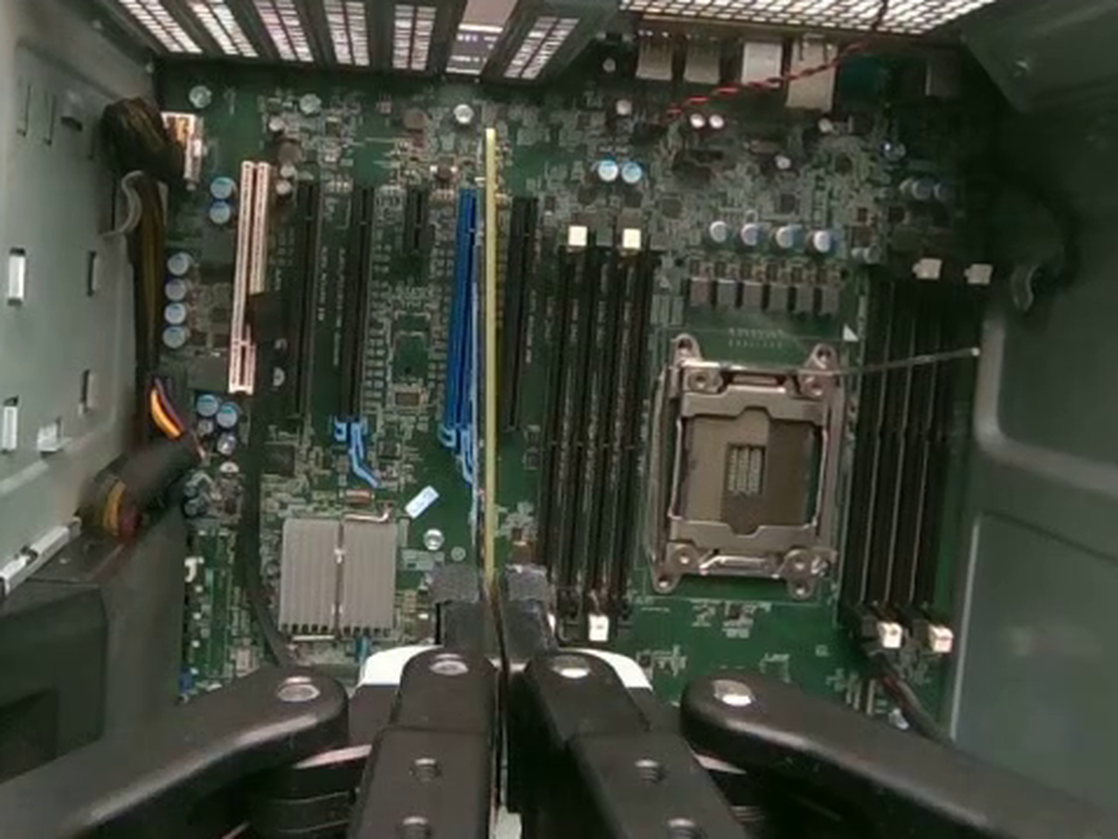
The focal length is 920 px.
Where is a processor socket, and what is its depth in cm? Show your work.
Location: (742, 475)
Edge pixels: (737, 576), (751, 368)
Apparent span = sqrt((751 - 737)^2 + (576 - 368)^2) = 208 px
Actual span ≈ 8.3 cm
Distance = focal length * actual span / apparent span = 920 * 8.3 / 208 = 36.7 cm
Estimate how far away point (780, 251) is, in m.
0.362
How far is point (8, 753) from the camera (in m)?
0.230
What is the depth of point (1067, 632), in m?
0.314
